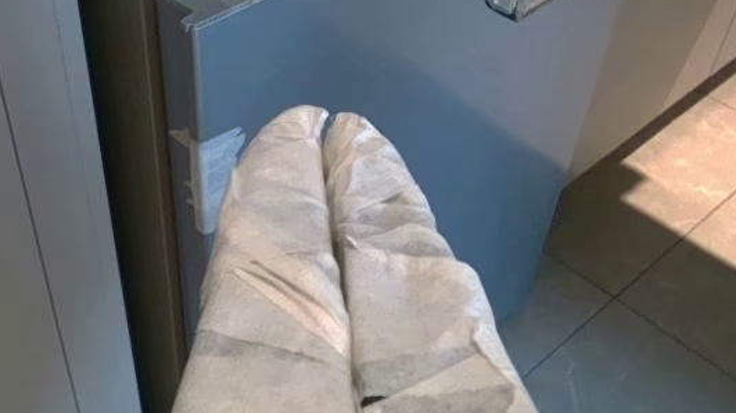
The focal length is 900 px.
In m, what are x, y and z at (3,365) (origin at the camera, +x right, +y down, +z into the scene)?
(-0.307, 0.133, 0.729)

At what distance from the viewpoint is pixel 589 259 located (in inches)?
61.19

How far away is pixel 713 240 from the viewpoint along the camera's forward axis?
1.615 meters

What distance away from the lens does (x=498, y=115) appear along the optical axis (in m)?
0.995

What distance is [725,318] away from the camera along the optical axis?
149.9 centimetres

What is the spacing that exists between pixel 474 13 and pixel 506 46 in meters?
0.093

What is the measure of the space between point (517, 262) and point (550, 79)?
34.8 centimetres

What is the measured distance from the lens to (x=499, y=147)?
1042mm

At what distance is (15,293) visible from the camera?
697 mm

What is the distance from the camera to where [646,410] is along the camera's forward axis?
1360 mm

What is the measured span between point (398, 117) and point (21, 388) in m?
0.412

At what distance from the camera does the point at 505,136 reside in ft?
3.398

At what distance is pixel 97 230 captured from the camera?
73.5cm

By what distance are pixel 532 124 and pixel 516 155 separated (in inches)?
1.67

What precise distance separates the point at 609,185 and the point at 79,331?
113.8 centimetres

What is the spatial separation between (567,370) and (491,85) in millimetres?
611

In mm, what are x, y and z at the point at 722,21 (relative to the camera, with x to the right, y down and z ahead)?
(606, -325, 1667)

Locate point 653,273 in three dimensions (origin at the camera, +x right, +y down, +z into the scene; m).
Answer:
(0.453, 0.106, 1.549)
